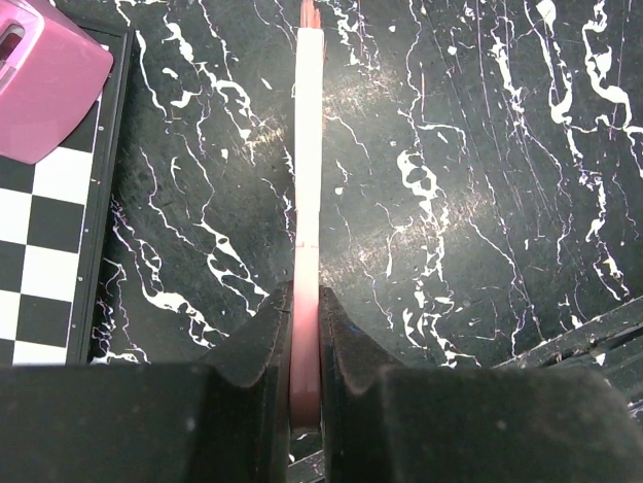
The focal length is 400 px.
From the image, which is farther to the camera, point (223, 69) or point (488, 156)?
point (488, 156)

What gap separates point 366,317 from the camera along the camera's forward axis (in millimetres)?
331

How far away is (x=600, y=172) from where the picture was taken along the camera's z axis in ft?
1.100

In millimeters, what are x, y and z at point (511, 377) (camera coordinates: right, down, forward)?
(16, 11, 33)

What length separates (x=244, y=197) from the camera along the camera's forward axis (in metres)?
0.306

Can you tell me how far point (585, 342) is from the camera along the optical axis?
1.175 ft

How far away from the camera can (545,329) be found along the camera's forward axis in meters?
0.350

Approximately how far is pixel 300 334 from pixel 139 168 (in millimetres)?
233

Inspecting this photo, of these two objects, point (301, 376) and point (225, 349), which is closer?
point (225, 349)

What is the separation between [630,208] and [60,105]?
436 mm

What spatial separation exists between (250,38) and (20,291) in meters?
0.245

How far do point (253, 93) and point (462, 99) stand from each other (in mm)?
160

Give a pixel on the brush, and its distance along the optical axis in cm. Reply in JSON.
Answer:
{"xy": [309, 180], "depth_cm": 13.9}

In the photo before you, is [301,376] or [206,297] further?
[206,297]

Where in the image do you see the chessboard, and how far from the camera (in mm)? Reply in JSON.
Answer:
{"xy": [42, 242], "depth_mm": 274}

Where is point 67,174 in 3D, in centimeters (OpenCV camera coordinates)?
(-17.4, -4.6, 27.0)

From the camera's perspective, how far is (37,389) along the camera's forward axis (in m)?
0.032

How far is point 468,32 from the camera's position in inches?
12.10

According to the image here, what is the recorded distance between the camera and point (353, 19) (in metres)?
0.297
